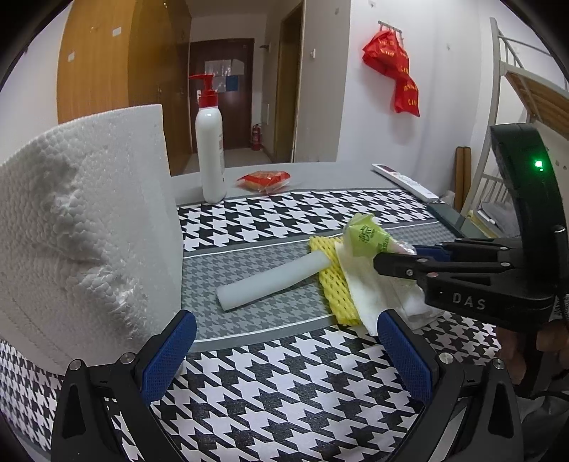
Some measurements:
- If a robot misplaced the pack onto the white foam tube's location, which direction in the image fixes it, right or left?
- Right.
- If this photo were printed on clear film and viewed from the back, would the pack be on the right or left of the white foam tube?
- Left.
